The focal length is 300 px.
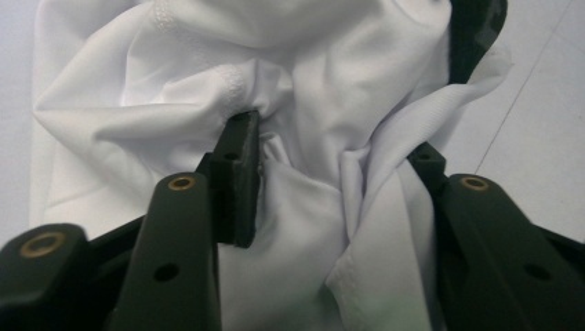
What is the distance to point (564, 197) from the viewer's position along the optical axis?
0.408ft

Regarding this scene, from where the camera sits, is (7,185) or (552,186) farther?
(552,186)

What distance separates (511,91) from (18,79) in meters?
0.20

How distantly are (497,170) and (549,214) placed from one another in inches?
1.07

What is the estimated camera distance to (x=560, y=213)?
0.12 m

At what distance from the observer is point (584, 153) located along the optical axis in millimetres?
131

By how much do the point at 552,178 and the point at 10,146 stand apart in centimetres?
20.9

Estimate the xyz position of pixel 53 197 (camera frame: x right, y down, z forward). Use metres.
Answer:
(-0.074, 0.010, 0.092)

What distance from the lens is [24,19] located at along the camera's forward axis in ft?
0.38

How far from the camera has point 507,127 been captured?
12.9 centimetres

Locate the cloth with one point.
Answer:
(311,200)

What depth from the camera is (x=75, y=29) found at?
0.10m

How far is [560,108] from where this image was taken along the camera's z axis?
13.6 cm

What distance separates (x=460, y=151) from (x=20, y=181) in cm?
16.3

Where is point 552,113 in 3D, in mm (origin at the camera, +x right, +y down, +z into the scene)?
(118, -24, 134)

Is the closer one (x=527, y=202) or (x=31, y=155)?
(x=31, y=155)

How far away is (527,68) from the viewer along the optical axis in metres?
0.14
